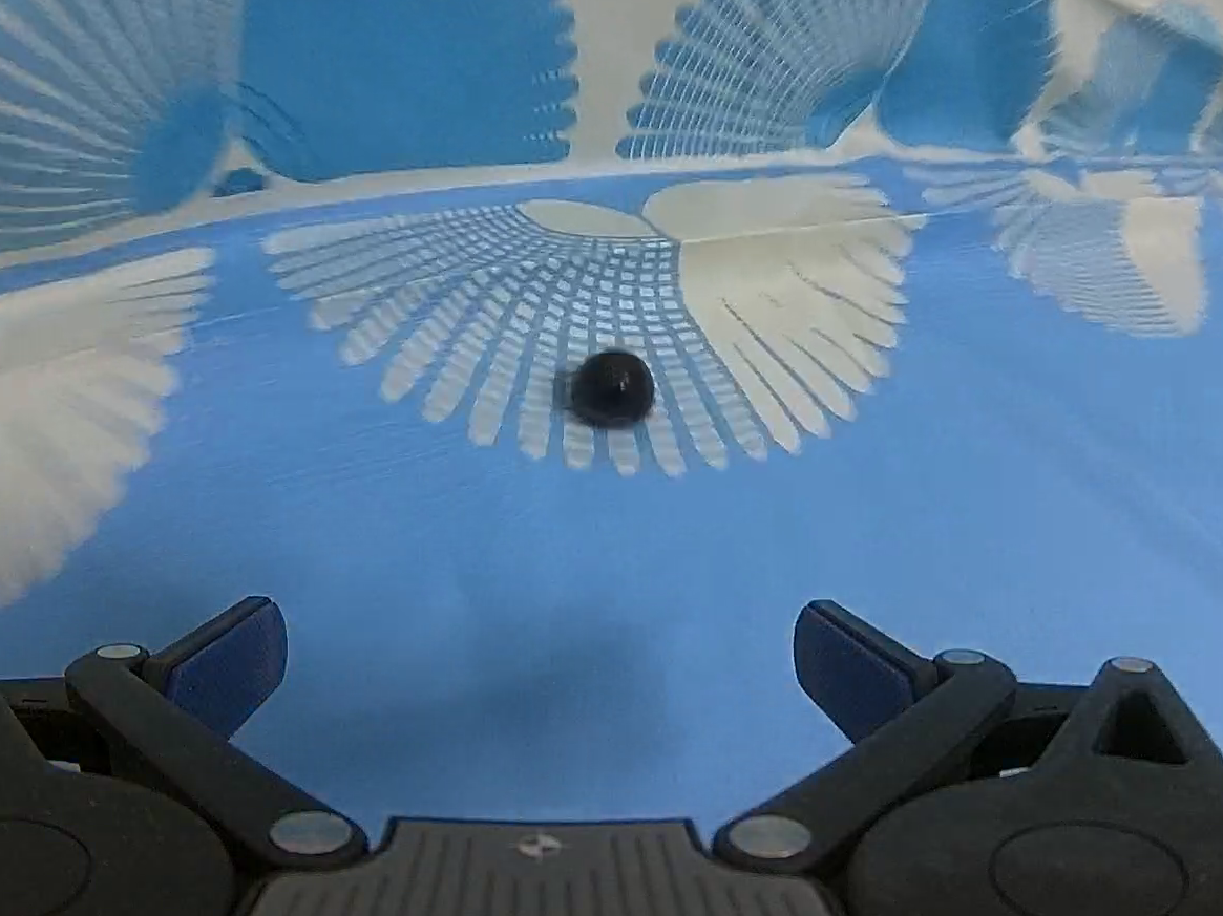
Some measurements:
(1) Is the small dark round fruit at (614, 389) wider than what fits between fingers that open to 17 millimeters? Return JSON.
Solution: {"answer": true}
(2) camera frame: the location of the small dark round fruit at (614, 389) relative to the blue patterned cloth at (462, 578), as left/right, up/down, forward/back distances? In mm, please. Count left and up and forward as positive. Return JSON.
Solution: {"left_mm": -45, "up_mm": 55, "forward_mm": 25}
